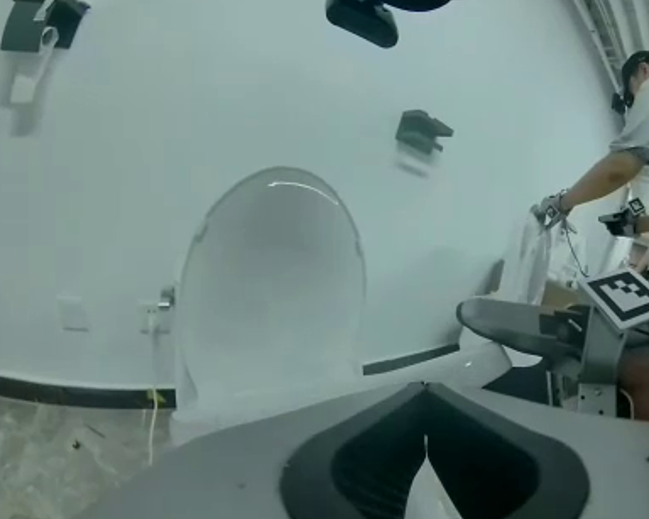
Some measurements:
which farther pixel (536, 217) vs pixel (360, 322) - Pixel (536, 217)
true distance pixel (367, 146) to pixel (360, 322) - 52 cm
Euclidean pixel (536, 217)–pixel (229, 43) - 121 cm
